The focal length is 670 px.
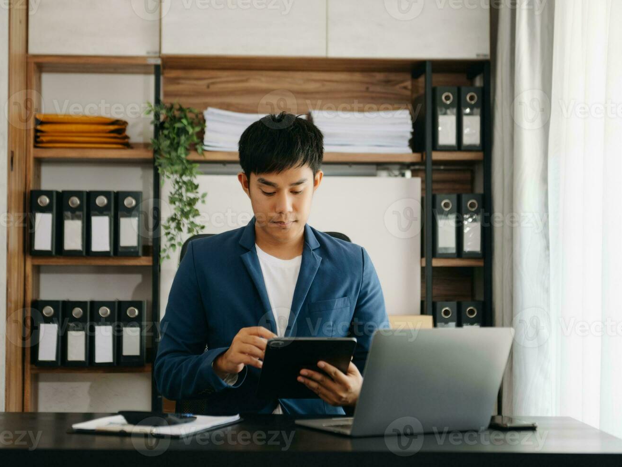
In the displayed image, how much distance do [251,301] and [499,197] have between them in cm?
155

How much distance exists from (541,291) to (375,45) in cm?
123

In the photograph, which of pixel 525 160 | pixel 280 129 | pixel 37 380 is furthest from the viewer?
pixel 37 380

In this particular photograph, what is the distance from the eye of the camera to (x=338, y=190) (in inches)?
114

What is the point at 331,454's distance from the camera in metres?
0.99

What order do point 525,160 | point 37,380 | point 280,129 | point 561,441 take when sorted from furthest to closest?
1. point 37,380
2. point 525,160
3. point 280,129
4. point 561,441

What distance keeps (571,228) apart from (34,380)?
2.34 meters

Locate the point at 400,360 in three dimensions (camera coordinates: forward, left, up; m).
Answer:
(1.07, -0.14, -0.20)

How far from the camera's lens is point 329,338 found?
1144 millimetres

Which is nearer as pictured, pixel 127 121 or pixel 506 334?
pixel 506 334

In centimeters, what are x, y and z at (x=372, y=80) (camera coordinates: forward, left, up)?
(314, -29, 72)

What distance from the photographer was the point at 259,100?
3086 millimetres

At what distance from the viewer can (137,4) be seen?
9.32ft

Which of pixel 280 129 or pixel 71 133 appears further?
pixel 71 133

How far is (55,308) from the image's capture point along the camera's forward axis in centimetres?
276

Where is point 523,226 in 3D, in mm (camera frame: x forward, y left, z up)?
(2532, -803, 28)

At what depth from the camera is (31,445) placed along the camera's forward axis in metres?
1.01

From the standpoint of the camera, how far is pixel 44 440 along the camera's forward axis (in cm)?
104

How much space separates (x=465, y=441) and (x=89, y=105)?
8.17ft

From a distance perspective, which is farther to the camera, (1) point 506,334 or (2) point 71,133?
(2) point 71,133

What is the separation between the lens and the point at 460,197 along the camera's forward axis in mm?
2895

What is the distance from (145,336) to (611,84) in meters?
2.02

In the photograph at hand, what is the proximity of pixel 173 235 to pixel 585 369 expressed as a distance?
165 centimetres
